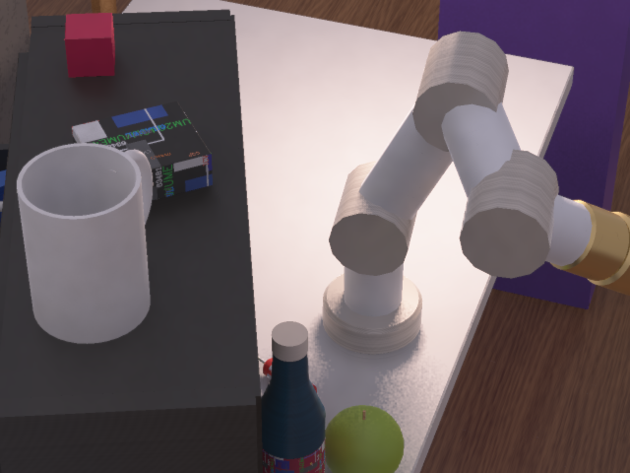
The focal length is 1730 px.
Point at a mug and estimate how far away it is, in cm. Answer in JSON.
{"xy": [87, 251], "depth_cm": 107.3}
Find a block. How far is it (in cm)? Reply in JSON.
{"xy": [90, 44], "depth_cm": 133.7}
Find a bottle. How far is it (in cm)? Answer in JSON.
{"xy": [291, 407], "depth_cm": 142.9}
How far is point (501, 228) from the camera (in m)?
1.442
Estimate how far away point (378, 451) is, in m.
1.541
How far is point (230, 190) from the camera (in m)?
1.246
